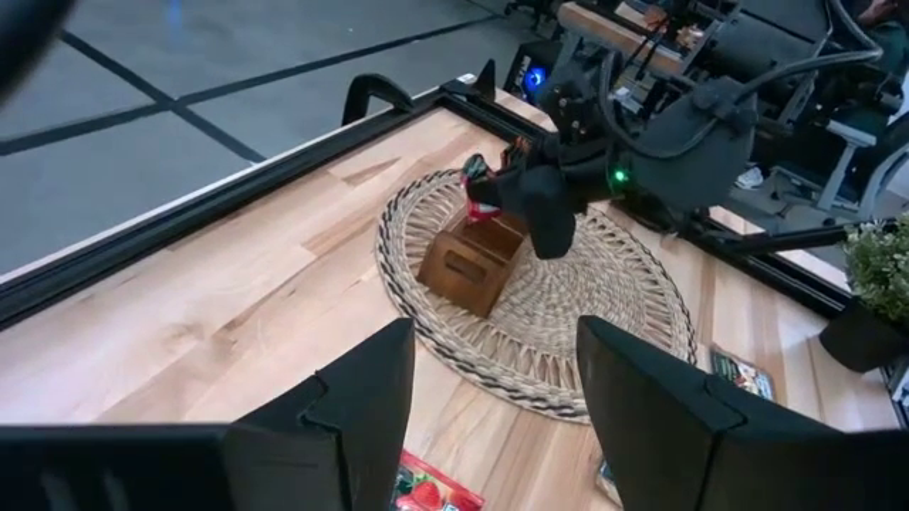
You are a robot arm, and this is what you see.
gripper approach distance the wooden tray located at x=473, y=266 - 30.4 centimetres
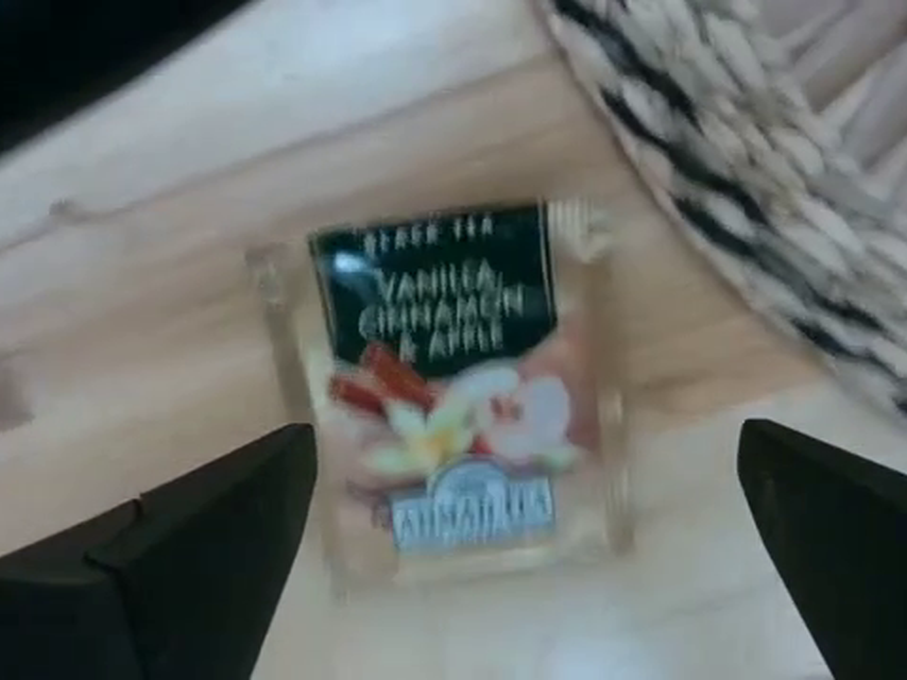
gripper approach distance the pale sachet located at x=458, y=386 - 1.8 centimetres
